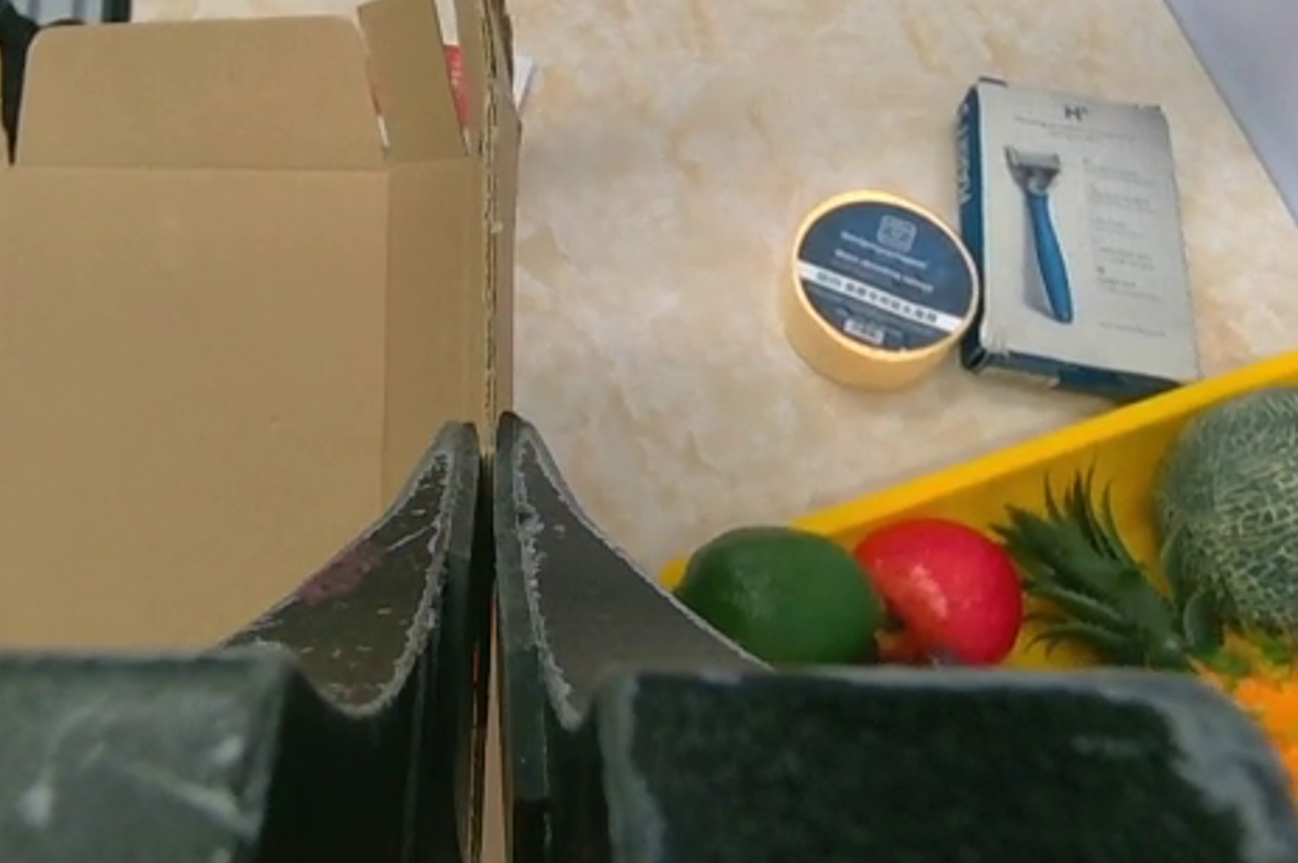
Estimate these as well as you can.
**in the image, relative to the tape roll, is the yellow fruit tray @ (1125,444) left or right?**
right

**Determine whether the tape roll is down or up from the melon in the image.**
up

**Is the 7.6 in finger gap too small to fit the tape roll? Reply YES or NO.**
NO

